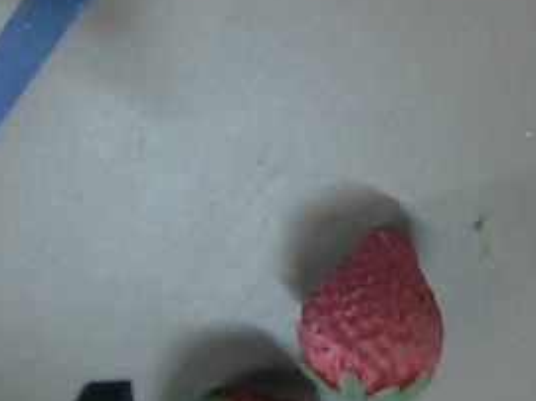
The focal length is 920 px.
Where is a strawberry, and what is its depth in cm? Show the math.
Location: (368, 330)
Endpoints: (324, 386), (425, 279)
Span in the image = √((425 − 324)² + (386 − 279)²) = 147 px
Actual span ≈ 3.1 cm
Depth = focal length × actual span ÷ span in the image = 920 × 3.1 ÷ 147 = 19.4 cm
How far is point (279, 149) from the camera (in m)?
0.198
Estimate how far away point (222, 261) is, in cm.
20.6
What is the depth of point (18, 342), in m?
0.203
